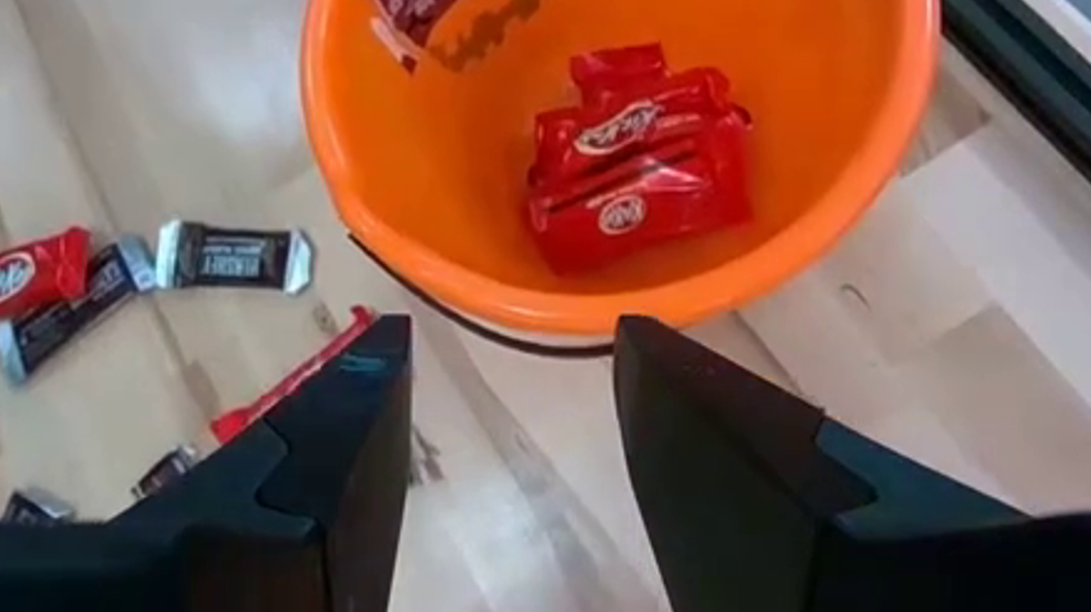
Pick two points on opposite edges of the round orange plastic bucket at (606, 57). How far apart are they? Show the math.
Actual span: about 16.4 cm
Opposite edges: (304, 57), (935, 57)
Span in pixels = 935 - 304 = 631 px
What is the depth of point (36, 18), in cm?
45.2
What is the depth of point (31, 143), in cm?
43.1
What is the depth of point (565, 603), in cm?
30.5
